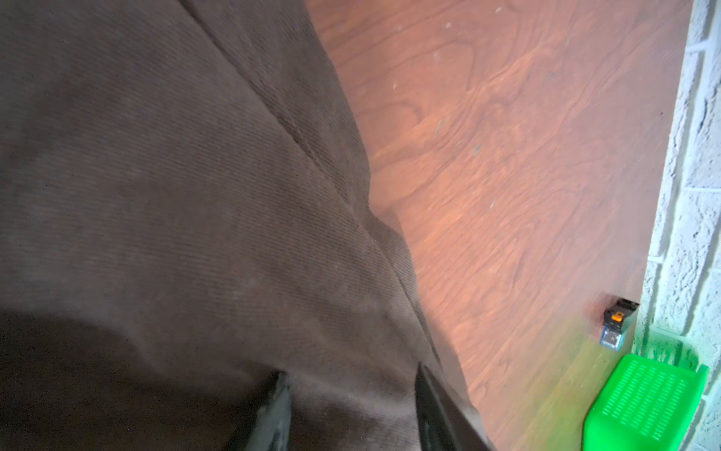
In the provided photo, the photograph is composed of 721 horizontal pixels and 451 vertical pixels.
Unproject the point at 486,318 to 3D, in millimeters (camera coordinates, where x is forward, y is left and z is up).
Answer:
(204, -107, -63)

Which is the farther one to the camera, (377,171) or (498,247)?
(498,247)

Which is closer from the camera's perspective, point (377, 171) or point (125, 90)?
point (125, 90)

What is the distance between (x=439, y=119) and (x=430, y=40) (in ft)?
0.11

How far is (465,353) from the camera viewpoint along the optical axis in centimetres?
19.9

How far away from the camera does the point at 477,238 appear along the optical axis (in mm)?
174

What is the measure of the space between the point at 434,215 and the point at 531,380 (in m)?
0.25

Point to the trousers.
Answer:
(175, 195)

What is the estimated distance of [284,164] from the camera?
0.09 meters

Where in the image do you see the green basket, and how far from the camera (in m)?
[643, 402], 0.445 m

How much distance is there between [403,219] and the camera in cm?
13.9

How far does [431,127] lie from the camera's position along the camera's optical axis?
0.13 meters

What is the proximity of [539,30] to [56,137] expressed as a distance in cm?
23.4

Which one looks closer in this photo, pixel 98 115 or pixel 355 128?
pixel 98 115

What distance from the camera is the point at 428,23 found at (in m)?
0.12

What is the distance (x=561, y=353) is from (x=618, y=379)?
326mm

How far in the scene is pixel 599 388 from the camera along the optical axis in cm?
43.3

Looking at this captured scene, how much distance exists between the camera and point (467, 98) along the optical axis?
142 mm

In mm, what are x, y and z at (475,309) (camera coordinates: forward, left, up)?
(193, -93, -54)
